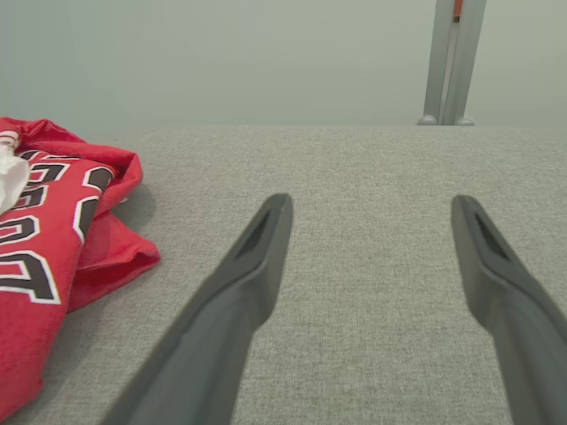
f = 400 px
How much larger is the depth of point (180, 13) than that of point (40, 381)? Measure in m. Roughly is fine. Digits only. 0.45
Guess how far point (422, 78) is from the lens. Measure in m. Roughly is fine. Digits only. 0.68
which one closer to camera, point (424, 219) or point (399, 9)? point (424, 219)
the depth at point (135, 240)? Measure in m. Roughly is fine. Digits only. 0.27
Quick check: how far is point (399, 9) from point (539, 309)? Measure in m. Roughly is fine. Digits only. 0.67
